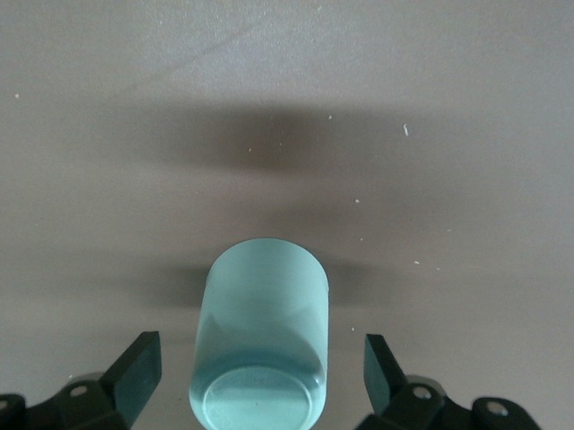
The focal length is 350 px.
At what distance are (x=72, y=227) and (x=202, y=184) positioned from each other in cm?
8.1

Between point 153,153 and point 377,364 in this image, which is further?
point 153,153

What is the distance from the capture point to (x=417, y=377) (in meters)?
0.225

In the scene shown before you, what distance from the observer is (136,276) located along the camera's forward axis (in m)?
0.209

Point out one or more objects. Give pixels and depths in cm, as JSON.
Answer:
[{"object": "sage green cup", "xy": [263, 345], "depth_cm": 13.1}]

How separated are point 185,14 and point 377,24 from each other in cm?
9.0

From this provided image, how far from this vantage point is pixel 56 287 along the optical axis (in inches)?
8.28

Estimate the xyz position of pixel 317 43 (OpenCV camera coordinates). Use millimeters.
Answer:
(14, -83, 165)

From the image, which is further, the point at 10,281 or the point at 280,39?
the point at 10,281

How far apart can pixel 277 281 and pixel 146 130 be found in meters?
0.103

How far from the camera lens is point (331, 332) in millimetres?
227

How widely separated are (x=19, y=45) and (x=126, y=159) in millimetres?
68

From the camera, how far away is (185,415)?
0.251m

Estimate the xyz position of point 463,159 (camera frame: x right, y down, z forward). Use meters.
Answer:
(0.094, -0.031, 0.187)

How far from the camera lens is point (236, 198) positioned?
0.632ft

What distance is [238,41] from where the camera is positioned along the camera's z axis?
6.47 inches

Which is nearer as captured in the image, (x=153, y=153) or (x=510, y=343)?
(x=153, y=153)

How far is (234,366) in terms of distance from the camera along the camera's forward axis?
13.0 centimetres
